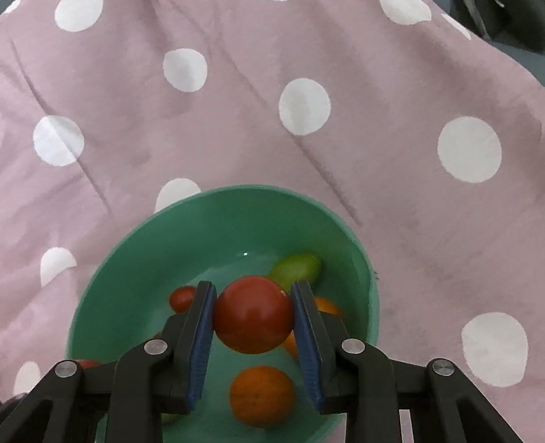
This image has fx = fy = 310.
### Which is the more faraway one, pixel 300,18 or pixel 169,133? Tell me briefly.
Pixel 169,133 sits farther back.

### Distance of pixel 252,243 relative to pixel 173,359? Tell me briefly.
Around 17.6 cm, point to point.

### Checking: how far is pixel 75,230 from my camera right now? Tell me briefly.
Roughly 34.6 cm.

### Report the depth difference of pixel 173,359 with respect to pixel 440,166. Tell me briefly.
-18.5 cm, approximately.

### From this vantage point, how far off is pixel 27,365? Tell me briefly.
25.7 cm.

